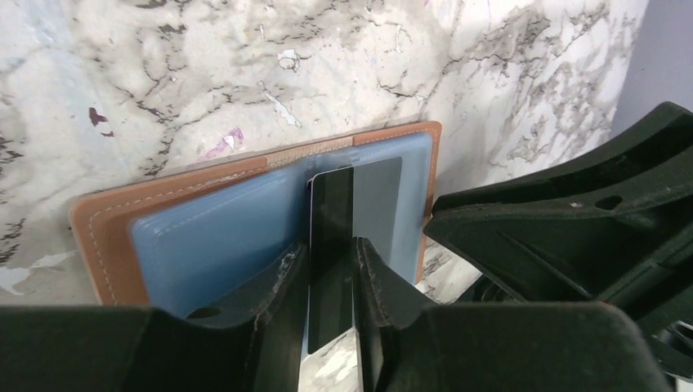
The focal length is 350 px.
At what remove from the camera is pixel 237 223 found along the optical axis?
120 millimetres

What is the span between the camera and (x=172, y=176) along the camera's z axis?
10.8 centimetres

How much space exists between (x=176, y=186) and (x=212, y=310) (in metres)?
0.051

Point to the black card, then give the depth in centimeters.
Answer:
(330, 204), 14.1 centimeters

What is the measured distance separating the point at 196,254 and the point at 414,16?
0.136 meters

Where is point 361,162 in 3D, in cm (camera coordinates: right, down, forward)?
(0.5, -1.6, 15.0)

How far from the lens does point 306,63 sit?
0.422ft

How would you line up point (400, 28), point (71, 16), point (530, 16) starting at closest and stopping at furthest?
point (71, 16)
point (400, 28)
point (530, 16)

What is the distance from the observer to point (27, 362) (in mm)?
30

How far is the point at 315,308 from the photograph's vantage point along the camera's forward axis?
15.2 cm

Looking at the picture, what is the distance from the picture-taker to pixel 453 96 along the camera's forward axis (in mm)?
202

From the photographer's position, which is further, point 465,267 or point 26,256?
point 465,267

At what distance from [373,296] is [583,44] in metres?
0.355

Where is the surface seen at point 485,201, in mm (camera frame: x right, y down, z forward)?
(72, 1, 189)

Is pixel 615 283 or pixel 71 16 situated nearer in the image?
pixel 71 16

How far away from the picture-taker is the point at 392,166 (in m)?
0.164

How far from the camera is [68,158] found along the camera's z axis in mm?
90

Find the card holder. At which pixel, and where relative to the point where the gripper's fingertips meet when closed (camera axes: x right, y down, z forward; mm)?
(212,237), offset (-37, -7, -35)

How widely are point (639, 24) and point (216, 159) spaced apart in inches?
21.69
